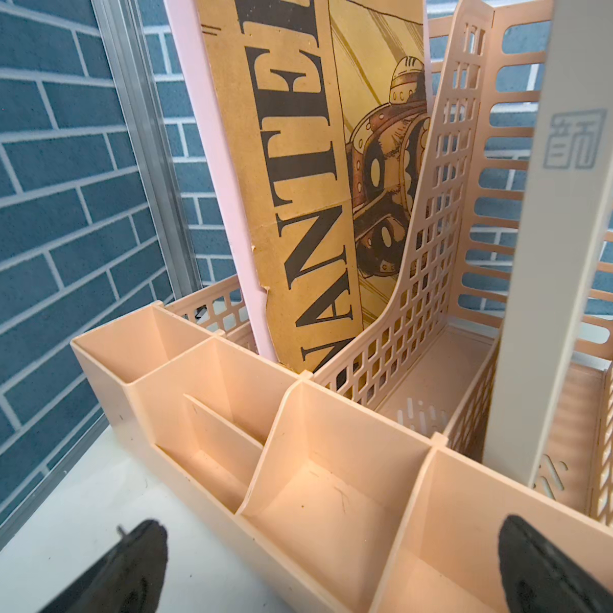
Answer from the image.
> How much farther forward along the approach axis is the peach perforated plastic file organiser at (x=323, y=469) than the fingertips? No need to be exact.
0.09 m
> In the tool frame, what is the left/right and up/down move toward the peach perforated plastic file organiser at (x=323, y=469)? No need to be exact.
left: 0.01 m and down: 0.09 m
